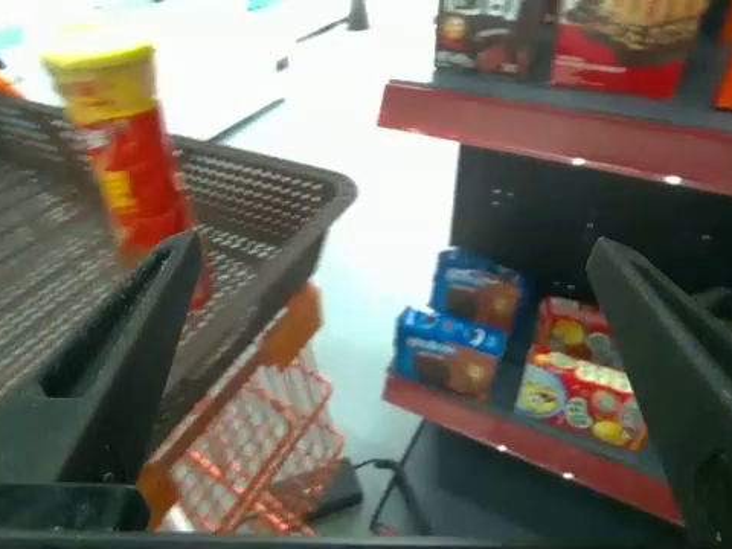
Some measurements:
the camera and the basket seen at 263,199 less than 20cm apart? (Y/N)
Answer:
N
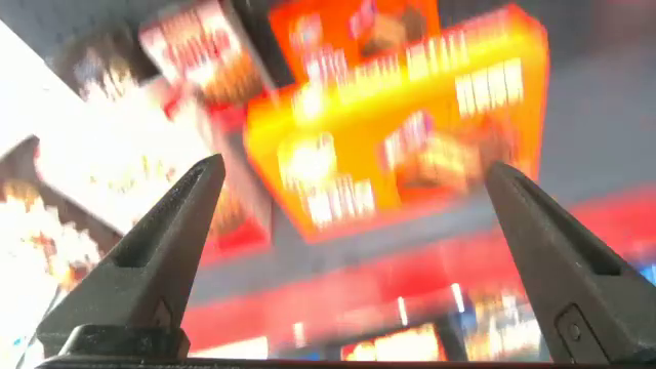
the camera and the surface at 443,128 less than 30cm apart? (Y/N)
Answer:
Y
